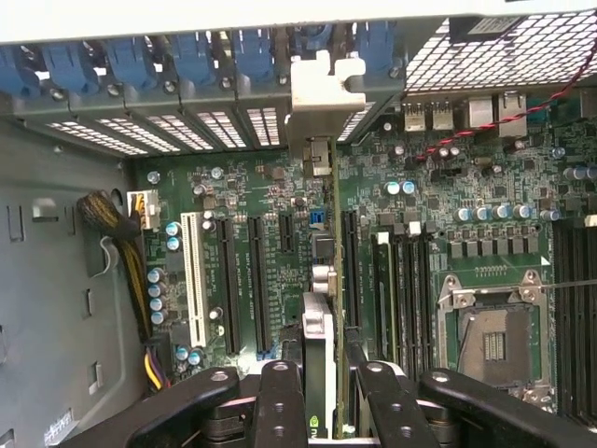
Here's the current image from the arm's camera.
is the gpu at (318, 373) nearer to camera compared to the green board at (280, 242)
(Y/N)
Y

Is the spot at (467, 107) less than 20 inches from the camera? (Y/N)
Y

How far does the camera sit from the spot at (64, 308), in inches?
6.6 inches

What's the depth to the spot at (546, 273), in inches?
9.8 inches

